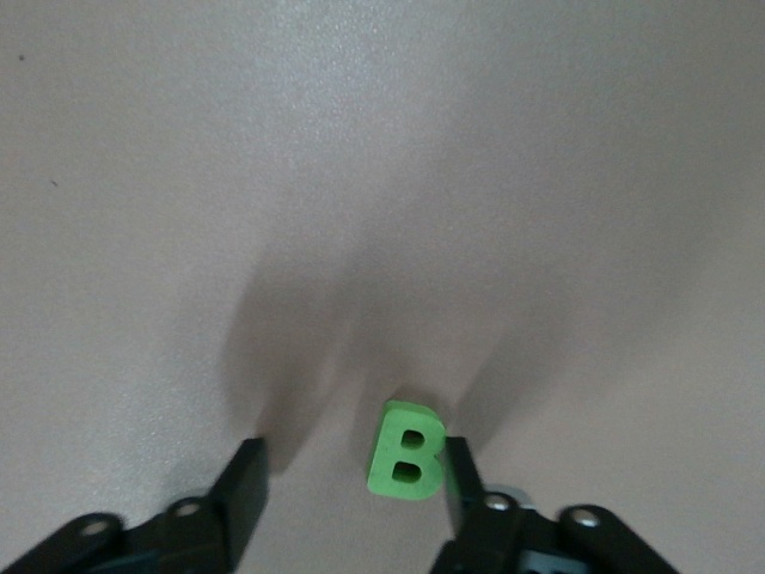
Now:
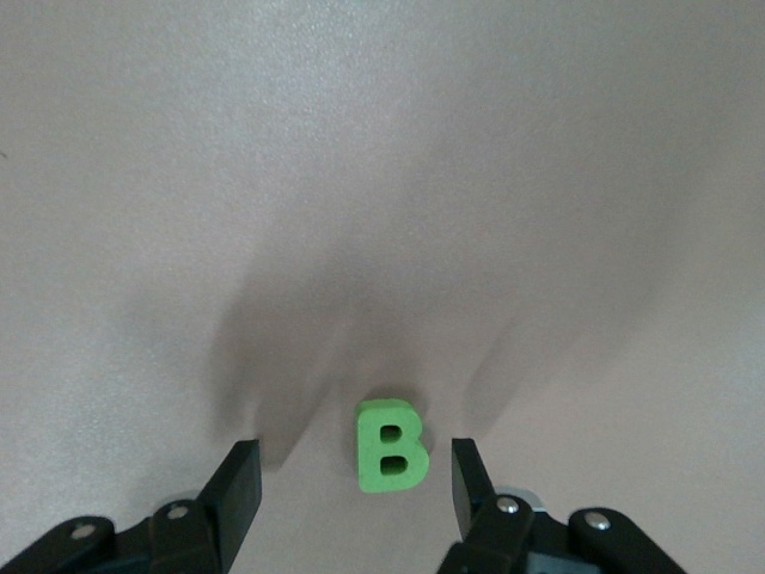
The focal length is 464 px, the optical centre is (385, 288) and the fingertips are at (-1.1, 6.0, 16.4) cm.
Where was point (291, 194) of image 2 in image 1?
[326, 197]
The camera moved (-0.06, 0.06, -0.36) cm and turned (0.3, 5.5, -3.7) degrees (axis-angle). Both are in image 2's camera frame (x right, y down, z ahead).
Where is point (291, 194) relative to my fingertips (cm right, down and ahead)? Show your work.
Match in image 1: (326, 197)
Lens distortion: small
Corrected for the turn = (326, 197) rotated by (-0.3, -5.5, 3.7) degrees = (286, 193)
Parallax in x = 286 - 291 = -5 px, too small to triangulate
Depth ~ 14.8 cm
Right of the camera = (x - centre x) * depth / focal length = (291 - 385) * 14.8 / 464 = -3.0 cm
Down from the camera = (y - centre y) * depth / focal length = (194 - 288) * 14.8 / 464 = -3.0 cm
From the fingertips = (right, down, depth) - fingertips = (-3.0, -3.0, 14.8) - (-1.1, 6.0, 16.4) = (-1.9, -9.0, -1.6) cm
Between the fingers? no
